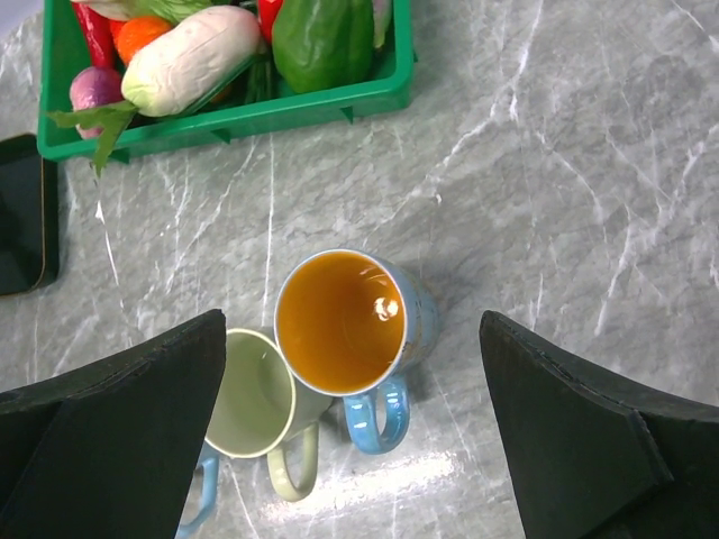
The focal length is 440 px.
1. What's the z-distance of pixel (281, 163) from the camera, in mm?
I'd estimate 411 millimetres.
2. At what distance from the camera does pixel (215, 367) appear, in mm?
Somewhere near 138 millimetres.
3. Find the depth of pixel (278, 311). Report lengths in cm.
Depth: 26.8 centimetres.
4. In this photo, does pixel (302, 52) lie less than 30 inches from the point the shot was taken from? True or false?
true
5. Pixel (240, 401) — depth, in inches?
Looks like 13.9 inches.
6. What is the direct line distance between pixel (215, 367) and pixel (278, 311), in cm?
The distance is about 13.0 centimetres.
